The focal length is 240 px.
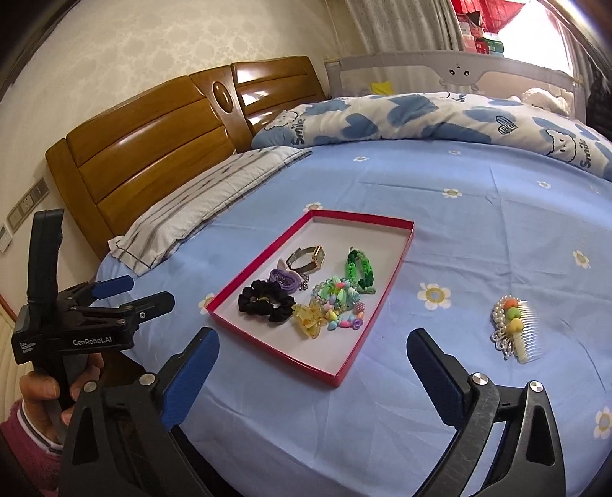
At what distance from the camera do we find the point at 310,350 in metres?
0.257

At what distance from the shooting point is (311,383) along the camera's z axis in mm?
222

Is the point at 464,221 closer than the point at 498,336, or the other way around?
the point at 498,336

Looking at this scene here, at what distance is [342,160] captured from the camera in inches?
28.49

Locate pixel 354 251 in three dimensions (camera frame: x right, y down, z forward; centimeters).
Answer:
(6.6, -1.7, 35.2)

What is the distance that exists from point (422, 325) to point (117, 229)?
1016 mm

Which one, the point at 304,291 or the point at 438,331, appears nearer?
the point at 438,331

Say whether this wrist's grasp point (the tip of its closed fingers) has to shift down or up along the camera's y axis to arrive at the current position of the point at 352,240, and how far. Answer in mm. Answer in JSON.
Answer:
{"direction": "up", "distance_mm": 75}

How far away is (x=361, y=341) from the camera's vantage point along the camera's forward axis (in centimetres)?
23.1

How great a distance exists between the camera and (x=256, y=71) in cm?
101.4

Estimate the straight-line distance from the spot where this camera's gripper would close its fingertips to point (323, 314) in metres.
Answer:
0.148

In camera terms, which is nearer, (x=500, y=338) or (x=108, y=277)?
(x=500, y=338)

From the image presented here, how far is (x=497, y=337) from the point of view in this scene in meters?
0.195

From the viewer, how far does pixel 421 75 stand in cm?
104.8

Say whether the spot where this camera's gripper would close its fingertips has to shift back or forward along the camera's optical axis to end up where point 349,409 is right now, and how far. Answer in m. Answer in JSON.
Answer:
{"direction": "forward", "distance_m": 0.062}

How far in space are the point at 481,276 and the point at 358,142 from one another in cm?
77.9

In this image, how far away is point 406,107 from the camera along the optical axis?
720 millimetres

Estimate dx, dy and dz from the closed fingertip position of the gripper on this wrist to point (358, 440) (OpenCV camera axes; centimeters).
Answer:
(4.1, 12.2, 3.4)

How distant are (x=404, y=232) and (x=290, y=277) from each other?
0.679 feet

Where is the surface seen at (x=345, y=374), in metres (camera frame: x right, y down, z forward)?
(0.035, 0.114, 0.219)

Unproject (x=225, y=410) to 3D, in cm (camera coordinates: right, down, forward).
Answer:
(-9.3, 16.1, 21.0)

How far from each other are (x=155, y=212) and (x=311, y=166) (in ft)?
1.814

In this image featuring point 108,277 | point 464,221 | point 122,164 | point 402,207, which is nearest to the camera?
point 464,221

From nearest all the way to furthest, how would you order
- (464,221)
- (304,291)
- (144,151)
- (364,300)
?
(364,300) → (304,291) → (464,221) → (144,151)

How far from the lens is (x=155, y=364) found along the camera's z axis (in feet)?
0.899

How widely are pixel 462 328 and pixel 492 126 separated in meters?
0.801

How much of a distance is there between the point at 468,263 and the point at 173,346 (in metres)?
0.456
